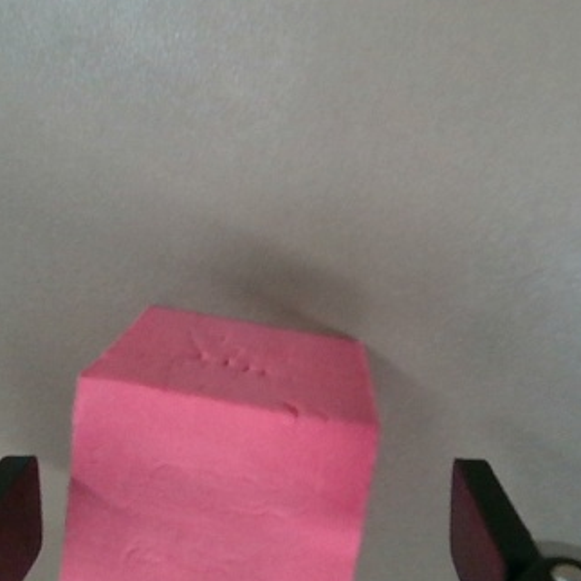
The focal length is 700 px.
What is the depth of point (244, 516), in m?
0.145
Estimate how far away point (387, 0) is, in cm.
18.3
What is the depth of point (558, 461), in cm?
19.9
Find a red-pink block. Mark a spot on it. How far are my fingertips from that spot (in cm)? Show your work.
Where the fingertips would meet: at (245, 497), depth: about 16.4 cm
Red-pink block: at (230, 433), depth: about 14.2 cm
Forward = object depth - fingertip depth = 14.2 - 16.4 = -2.2 cm
Right of the fingertips: about -0.2 cm
Down from the fingertips: about -2.1 cm
Total distance = sqrt(forward^2 + right^2 + down^2) = sqrt((-2.2)^2 + (-0.2)^2 + (-2.1)^2) = 3.0 cm
